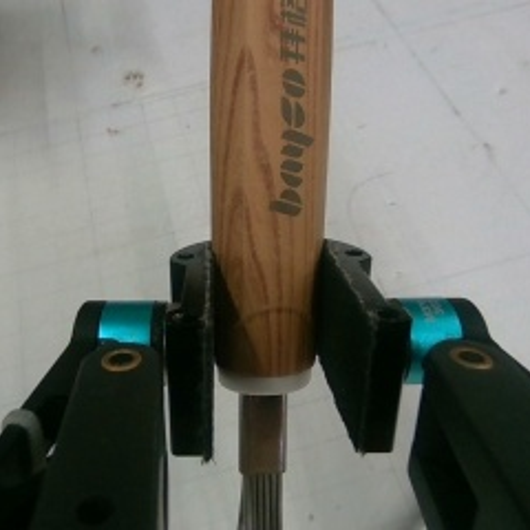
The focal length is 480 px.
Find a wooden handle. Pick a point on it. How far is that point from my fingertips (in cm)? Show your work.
Where the fingertips would meet: pixel (254, 292), depth ~ 11.2 cm
Wooden handle: pixel (270, 91), depth ~ 8.6 cm
Ahead = object depth - fingertip depth = 8.6 - 11.2 = -2.6 cm
Right of the fingertips ~ 0.1 cm
Down from the fingertips ~ -3.8 cm
Total distance = sqrt(ahead**2 + right**2 + down**2) = sqrt((-2.6)**2 + 0.1**2 + (-3.8)**2) = 4.6 cm
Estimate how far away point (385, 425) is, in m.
0.077
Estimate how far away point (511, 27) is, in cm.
35.7
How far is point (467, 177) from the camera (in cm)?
29.1
